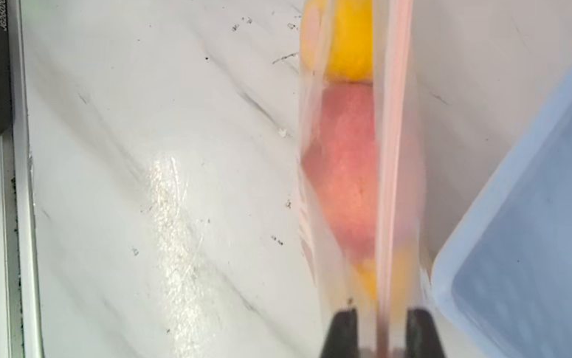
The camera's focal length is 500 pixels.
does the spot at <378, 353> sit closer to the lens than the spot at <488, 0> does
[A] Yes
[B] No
[A] Yes

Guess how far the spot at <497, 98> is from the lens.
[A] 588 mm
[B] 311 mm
[B] 311 mm

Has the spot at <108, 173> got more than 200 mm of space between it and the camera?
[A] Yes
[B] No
[A] Yes

